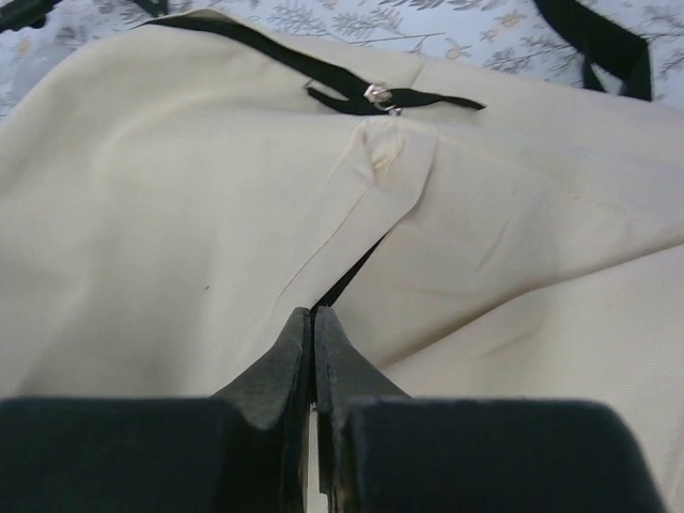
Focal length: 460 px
<question>How distant is point (406, 284) from point (667, 248)? (Unit: centimeters)</question>
<answer>10.7</answer>
<question>Which one is farther, camera-wise: point (406, 284) or point (584, 119)?</question>
<answer>point (584, 119)</answer>
<question>How far is point (53, 350) from where the picture was taken? (Unit: centimeters)</question>
<answer>22.0</answer>
<question>Of the two, point (667, 248) and point (648, 118), which is closest to the camera?</question>
<answer>point (667, 248)</answer>
<question>how far point (616, 190) from point (511, 244)
(Unit: centimeters)</question>
<answer>5.2</answer>
<question>Tell me the distance from the camera to point (511, 244). (Unit: centimeters)</question>
<answer>19.9</answer>
<question>Depth reading at point (616, 190)? (Unit: centimeters)</question>
<answer>20.4</answer>
